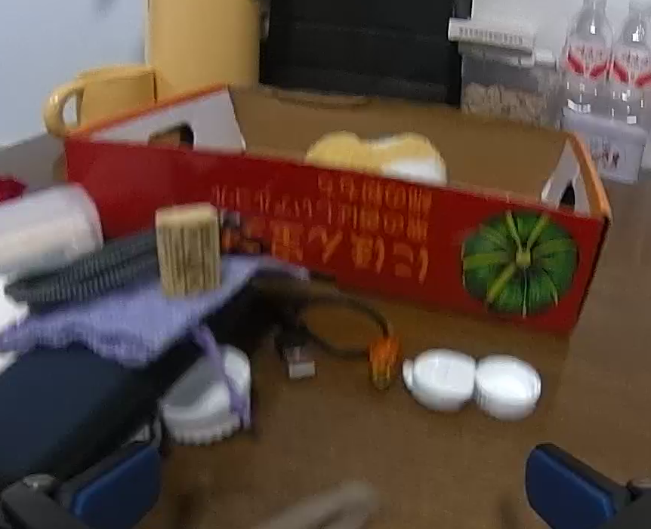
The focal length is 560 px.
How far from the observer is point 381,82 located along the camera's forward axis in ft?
2.24

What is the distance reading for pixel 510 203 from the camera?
256mm

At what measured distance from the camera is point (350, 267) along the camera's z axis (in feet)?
0.99

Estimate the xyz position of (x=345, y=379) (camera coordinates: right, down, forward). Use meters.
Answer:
(0.009, 0.050, 0.240)

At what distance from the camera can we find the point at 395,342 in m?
0.25

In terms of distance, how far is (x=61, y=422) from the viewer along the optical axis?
0.16 m

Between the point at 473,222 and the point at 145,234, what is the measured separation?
0.15 m

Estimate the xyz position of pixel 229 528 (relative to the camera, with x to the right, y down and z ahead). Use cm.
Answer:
(-3.2, 8.5, 16.7)

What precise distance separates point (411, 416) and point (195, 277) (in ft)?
0.34

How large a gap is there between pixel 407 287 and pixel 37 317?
0.18 m

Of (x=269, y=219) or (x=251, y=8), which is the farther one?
(x=251, y=8)

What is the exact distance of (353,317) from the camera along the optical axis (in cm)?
28.6

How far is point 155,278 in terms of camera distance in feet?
0.69

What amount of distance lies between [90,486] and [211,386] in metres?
0.11

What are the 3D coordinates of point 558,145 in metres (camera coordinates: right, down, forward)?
(0.196, -0.105, 0.442)

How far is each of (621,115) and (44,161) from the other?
2.246ft

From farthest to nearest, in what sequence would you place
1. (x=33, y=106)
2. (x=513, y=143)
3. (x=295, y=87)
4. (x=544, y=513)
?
1. (x=33, y=106)
2. (x=295, y=87)
3. (x=513, y=143)
4. (x=544, y=513)

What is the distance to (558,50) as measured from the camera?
67.7cm

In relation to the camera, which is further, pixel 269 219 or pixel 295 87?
pixel 295 87

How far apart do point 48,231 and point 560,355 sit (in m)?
0.28

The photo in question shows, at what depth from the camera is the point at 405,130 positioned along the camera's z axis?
19.07 inches

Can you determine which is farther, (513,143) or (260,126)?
(260,126)

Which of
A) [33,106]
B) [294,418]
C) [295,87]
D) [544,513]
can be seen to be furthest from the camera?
[33,106]
